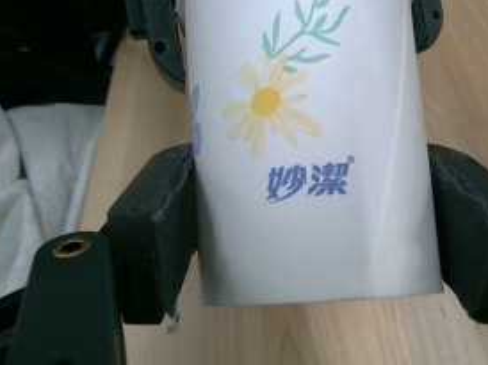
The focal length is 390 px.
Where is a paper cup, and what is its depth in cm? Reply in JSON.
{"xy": [316, 234], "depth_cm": 7.4}
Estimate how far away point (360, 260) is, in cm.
7.3
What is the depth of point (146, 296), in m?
0.07
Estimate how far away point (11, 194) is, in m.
0.26
